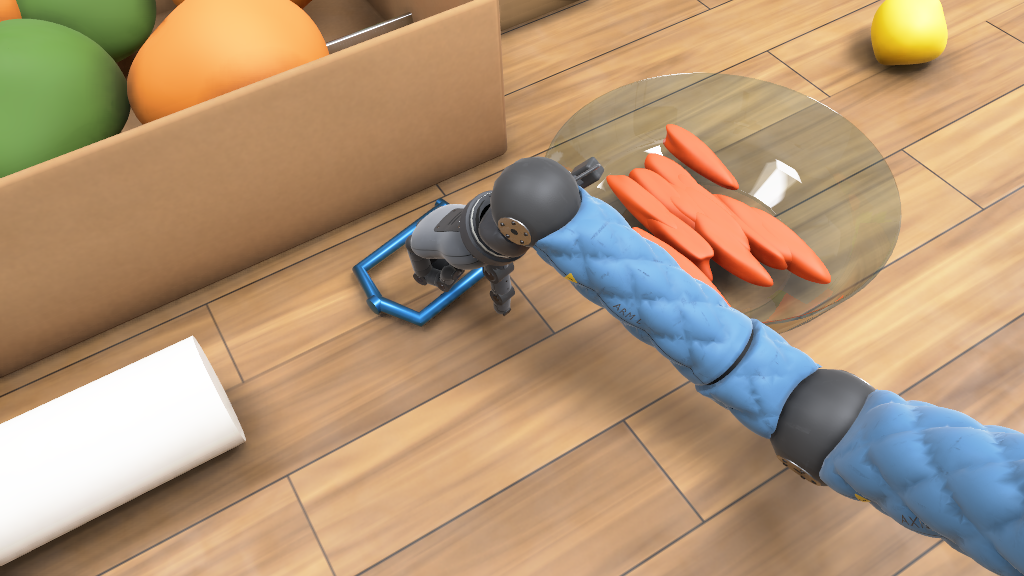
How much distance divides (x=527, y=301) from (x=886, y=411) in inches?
15.71

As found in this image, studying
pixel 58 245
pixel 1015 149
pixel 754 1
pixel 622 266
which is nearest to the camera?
pixel 622 266

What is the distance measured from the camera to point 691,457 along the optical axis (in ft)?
2.508

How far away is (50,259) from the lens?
78.3 cm

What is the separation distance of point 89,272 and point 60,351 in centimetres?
11.1

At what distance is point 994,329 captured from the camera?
838 mm

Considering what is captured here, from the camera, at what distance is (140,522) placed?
2.449ft

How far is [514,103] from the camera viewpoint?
1087 mm

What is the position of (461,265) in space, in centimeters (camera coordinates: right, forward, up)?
(-4.5, 73.3, 2.0)

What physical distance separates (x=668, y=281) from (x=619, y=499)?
21.9 centimetres

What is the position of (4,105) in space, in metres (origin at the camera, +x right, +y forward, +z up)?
(-0.489, 0.795, 0.176)

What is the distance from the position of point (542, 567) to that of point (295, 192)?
46.6 centimetres

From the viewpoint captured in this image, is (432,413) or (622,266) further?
(432,413)

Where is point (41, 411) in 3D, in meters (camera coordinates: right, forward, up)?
(-0.400, 0.701, -0.105)

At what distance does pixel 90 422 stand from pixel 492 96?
0.534 metres

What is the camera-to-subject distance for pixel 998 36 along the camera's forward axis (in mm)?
1135

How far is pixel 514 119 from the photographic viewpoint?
1.068 metres

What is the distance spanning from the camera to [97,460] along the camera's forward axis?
684mm

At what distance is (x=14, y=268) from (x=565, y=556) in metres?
0.571

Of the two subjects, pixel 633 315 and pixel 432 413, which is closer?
pixel 633 315

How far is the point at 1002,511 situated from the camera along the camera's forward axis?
0.468 metres

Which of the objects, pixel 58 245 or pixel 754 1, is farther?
pixel 754 1

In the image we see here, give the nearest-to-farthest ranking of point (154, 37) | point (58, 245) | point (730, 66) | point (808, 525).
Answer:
point (808, 525) → point (58, 245) → point (154, 37) → point (730, 66)
